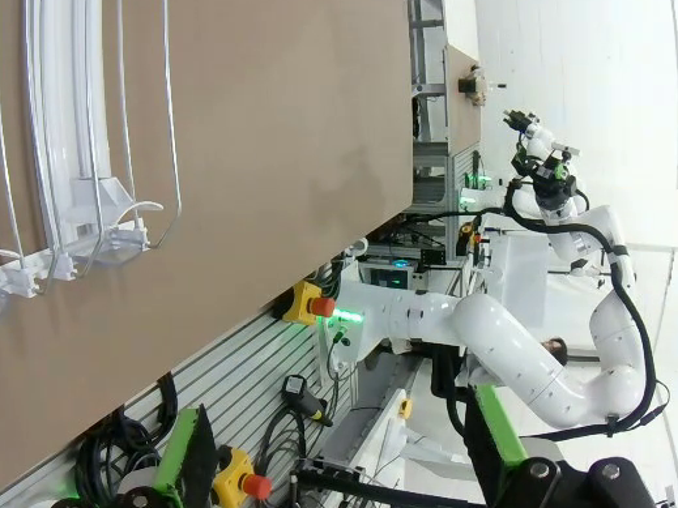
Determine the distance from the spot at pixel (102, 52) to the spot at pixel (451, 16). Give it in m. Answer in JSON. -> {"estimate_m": 2.549}
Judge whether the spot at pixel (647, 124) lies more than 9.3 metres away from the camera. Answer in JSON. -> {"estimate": false}
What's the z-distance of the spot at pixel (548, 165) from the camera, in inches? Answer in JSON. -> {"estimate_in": 37.1}
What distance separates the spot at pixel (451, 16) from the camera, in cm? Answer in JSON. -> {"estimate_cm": 241.7}
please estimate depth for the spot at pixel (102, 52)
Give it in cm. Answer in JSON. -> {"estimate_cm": 32.4}
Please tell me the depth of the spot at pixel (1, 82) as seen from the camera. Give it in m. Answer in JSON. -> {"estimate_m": 0.245}
